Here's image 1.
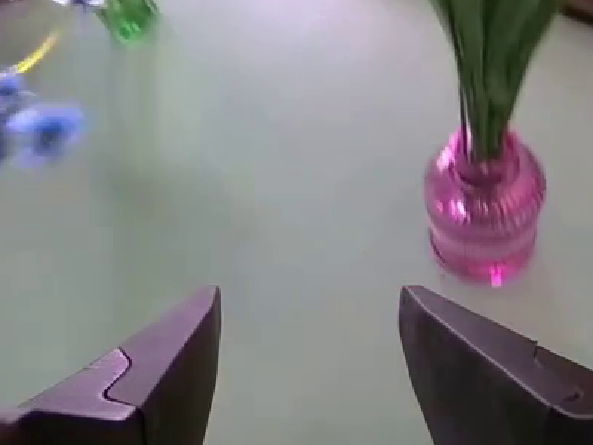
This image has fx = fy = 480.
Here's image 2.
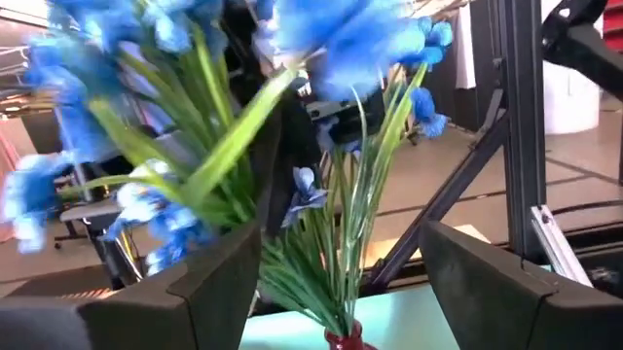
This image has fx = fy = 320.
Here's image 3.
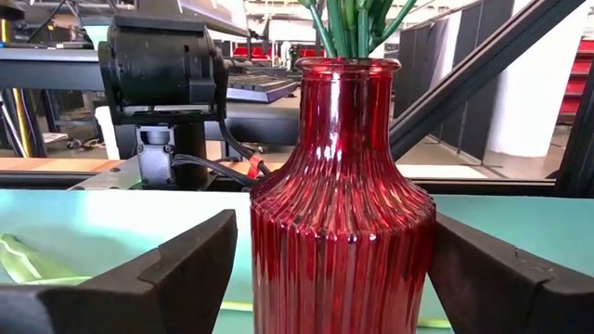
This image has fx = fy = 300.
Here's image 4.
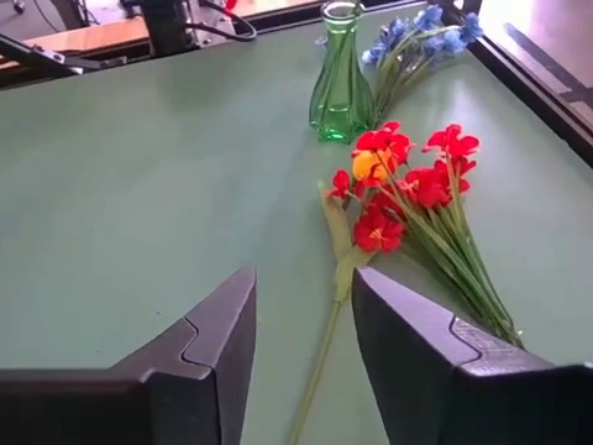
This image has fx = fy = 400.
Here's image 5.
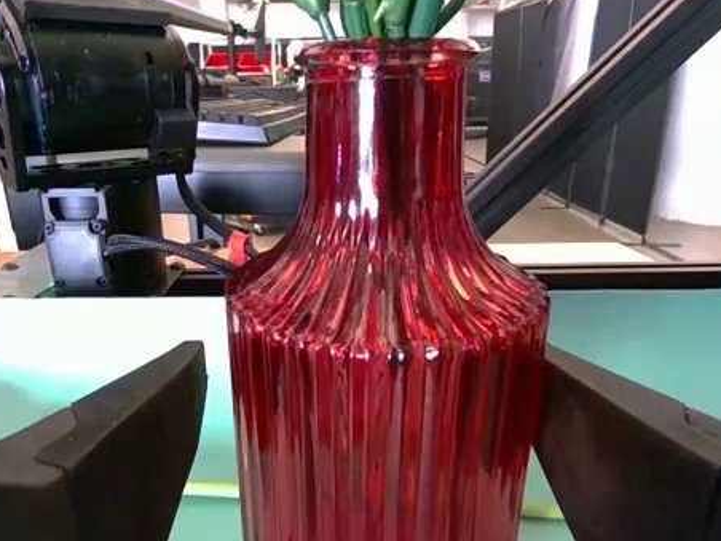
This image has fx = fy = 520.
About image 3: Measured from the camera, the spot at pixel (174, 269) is 0.064 meters away.
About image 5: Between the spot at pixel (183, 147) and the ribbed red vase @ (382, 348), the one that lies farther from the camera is the spot at pixel (183, 147).
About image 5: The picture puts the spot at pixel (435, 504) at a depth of 0.086 meters.
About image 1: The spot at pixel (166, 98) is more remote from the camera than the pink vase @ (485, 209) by 0.254 meters.
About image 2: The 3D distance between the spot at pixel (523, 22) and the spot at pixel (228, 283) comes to 0.413 meters.
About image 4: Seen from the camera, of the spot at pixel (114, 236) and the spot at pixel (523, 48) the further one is the spot at pixel (523, 48).
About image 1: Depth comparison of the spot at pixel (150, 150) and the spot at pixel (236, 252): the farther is the spot at pixel (150, 150).
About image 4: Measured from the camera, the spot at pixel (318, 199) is 0.378 meters away.
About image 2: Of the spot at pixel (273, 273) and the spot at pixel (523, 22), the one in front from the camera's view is the spot at pixel (273, 273).
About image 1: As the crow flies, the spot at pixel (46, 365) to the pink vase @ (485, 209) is 0.389 meters.
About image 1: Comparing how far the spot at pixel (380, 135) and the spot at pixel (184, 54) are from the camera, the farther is the spot at pixel (184, 54).
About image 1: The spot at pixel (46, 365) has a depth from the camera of 0.419 meters.
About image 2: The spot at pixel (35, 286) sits 2.738 meters from the camera.
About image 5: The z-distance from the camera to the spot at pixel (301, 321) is 0.080 meters.
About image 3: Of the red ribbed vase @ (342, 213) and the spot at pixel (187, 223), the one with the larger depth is the spot at pixel (187, 223).
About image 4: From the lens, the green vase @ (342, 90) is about 0.389 meters away.
